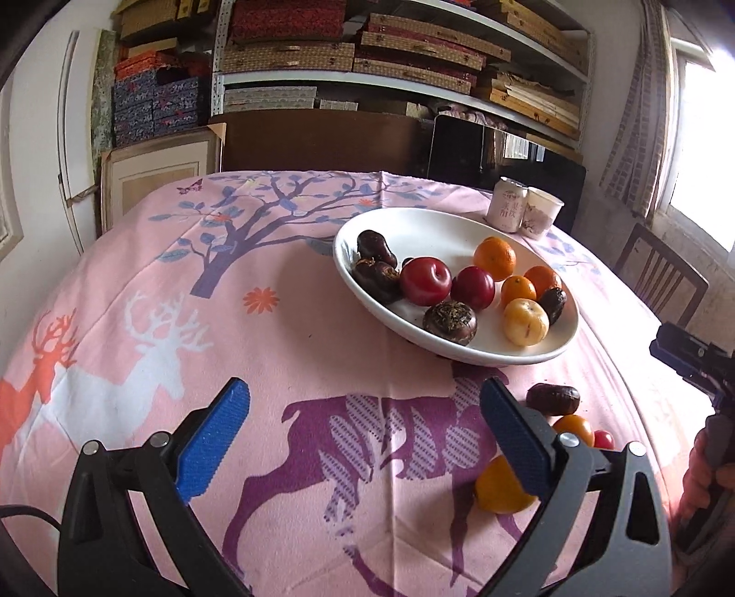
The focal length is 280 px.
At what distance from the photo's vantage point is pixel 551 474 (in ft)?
0.181

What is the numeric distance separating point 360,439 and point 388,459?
20 millimetres

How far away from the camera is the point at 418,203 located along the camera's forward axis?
0.476 meters

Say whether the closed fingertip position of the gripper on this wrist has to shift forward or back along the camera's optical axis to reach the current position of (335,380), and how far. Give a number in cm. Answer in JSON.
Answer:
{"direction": "forward", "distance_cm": 5.1}

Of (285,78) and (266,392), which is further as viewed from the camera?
(285,78)

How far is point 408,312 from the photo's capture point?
0.230 m

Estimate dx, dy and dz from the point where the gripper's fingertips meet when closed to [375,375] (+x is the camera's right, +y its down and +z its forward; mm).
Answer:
(8, 15, 57)

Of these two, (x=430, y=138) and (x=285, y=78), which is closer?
(x=285, y=78)

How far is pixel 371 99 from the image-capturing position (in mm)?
1052

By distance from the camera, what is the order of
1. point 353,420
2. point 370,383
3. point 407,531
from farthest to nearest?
point 370,383, point 353,420, point 407,531

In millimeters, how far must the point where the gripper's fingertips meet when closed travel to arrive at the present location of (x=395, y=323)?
57

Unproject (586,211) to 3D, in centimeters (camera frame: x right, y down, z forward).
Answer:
(129.5, -52.6, 120.1)

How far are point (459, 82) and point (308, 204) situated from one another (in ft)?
3.538

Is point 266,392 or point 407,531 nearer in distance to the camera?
point 407,531

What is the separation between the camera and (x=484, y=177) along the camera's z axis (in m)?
1.099

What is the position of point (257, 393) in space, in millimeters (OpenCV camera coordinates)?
(-67, 58, 164)

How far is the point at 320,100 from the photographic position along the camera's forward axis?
0.967 m

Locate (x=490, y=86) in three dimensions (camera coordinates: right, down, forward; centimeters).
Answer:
(57.3, -97.3, 90.2)

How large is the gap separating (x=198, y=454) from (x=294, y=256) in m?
0.242

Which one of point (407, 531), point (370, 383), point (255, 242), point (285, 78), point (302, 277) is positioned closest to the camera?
point (407, 531)

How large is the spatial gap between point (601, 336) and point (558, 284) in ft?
0.327

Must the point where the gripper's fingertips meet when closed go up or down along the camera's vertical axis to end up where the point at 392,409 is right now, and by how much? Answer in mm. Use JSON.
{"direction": "down", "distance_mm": 33}

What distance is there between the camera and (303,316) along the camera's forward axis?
0.224 meters

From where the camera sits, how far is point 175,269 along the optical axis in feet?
0.810

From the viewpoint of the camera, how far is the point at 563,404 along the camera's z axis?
0.143 m

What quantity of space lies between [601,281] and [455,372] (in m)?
0.358

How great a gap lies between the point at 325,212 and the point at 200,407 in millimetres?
326
